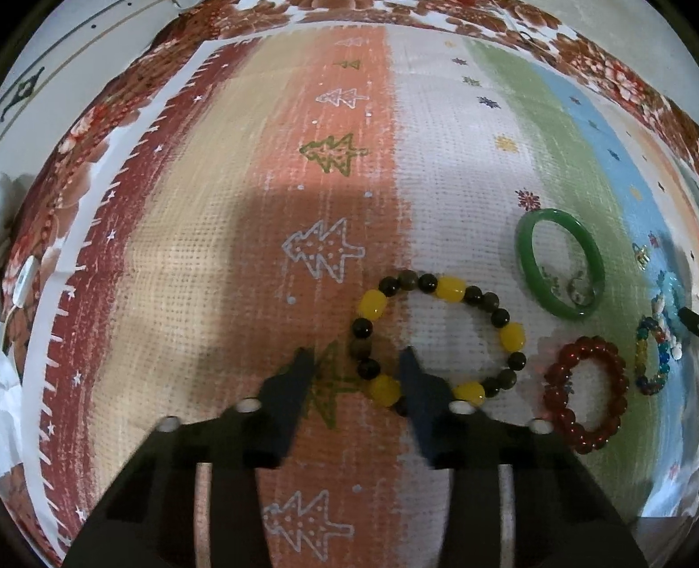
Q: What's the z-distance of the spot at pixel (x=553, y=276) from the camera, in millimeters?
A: 132
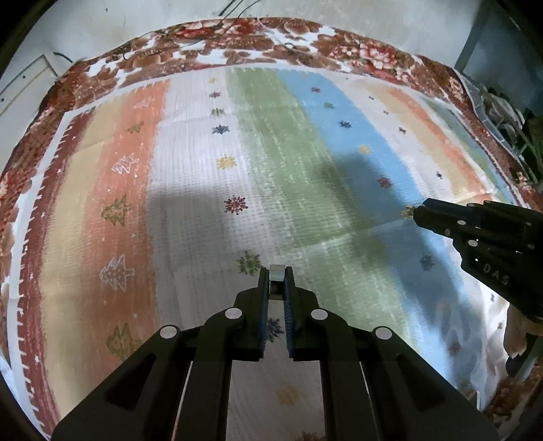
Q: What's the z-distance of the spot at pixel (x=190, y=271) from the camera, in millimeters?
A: 166
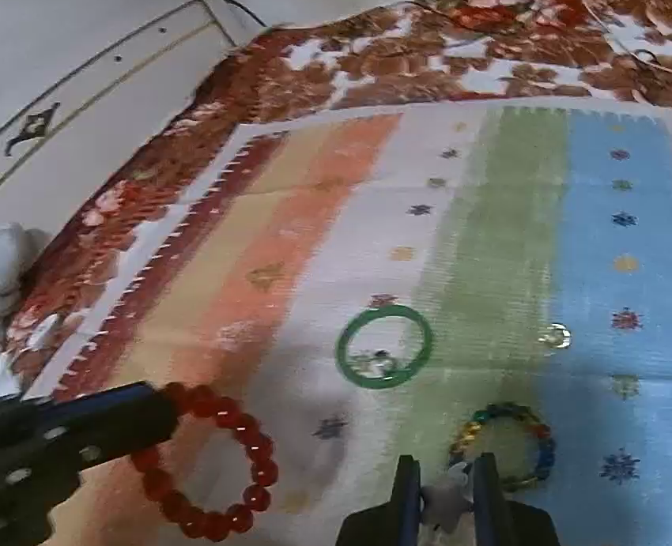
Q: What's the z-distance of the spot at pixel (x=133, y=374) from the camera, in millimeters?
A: 450
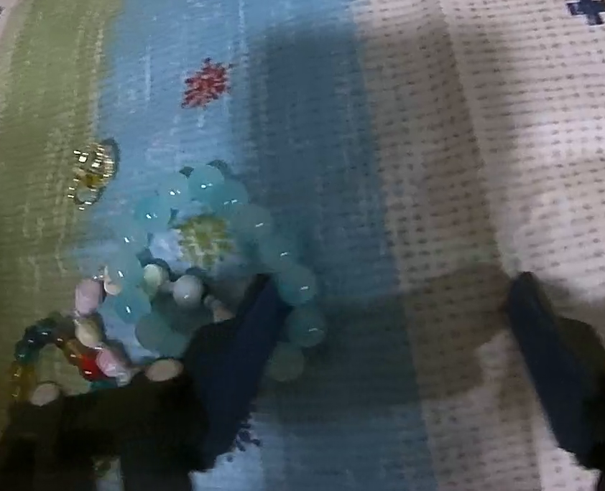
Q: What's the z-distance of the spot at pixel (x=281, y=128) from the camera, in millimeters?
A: 140
